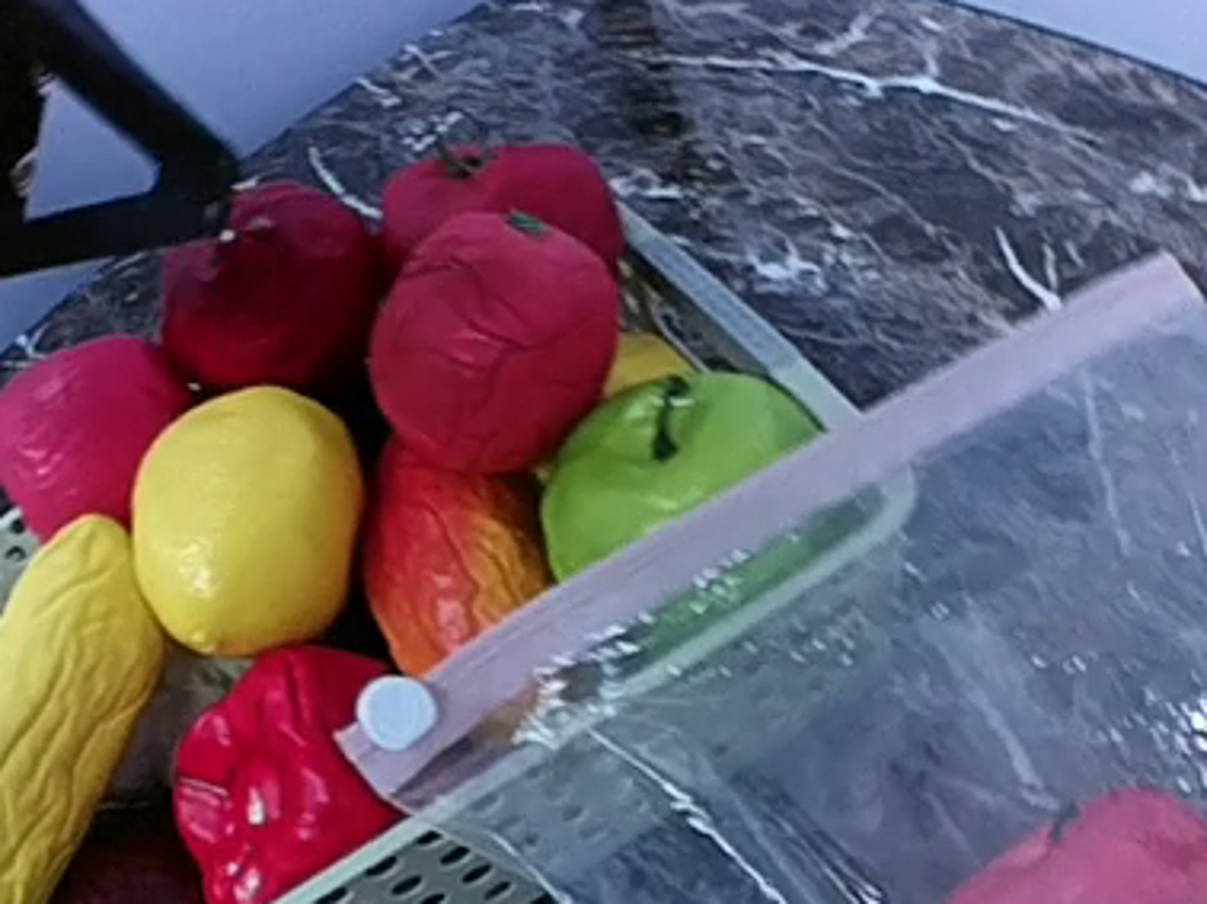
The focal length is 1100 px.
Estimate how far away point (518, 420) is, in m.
0.270
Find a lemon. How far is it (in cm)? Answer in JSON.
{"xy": [247, 503], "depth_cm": 26.2}
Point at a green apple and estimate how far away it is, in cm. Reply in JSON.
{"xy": [665, 445], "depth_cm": 26.8}
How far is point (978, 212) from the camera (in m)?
0.434
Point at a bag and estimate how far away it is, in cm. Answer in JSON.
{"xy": [965, 774], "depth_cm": 29.8}
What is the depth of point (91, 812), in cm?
26.9
